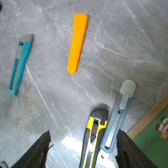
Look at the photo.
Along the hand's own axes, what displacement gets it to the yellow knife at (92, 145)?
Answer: 23 millimeters to the right, 106 millimeters down and 60 millimeters forward.
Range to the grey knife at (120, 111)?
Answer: 199 millimeters.
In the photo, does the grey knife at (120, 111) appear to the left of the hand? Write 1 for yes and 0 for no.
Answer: 0
